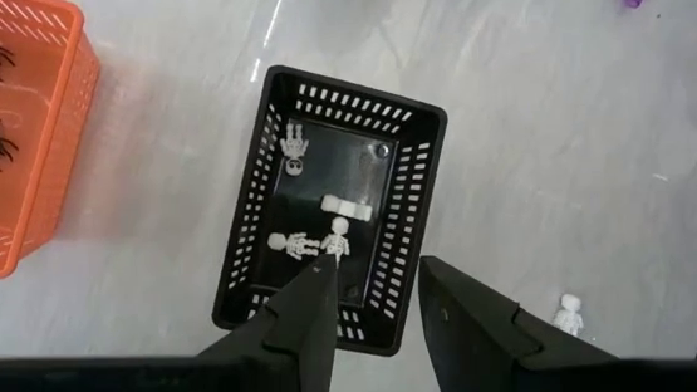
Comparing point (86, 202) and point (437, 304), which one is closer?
point (437, 304)

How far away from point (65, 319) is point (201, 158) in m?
0.139

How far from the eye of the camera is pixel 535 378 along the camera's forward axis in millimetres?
53

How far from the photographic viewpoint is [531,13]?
1.047 ft

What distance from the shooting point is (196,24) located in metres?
0.279

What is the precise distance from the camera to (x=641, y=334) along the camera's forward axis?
0.331m

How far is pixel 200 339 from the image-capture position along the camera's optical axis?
10.91 inches

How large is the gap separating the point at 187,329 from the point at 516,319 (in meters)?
0.259

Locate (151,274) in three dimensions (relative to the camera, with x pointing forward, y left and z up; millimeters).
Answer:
(273, 134, -53)

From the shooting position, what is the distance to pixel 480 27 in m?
0.312

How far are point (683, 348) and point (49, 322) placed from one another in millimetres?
485

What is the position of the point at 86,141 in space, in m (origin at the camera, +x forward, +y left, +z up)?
(0.267, 0.175, 0.036)

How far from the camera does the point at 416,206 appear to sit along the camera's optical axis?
0.253 meters

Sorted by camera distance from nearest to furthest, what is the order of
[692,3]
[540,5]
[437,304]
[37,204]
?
[437,304]
[37,204]
[540,5]
[692,3]

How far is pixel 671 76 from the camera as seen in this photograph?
1.111 ft

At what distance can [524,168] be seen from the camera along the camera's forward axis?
0.317 m

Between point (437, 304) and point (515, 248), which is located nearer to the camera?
point (437, 304)

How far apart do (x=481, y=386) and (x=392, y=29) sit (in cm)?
28.0

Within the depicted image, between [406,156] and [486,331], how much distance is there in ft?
0.726

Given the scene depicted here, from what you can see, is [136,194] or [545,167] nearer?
[136,194]

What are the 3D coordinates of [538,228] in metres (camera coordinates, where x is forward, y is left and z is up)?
(0.318, -0.148, -0.025)

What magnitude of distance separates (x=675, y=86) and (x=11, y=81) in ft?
1.622

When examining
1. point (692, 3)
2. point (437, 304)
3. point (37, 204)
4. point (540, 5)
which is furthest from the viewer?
point (692, 3)
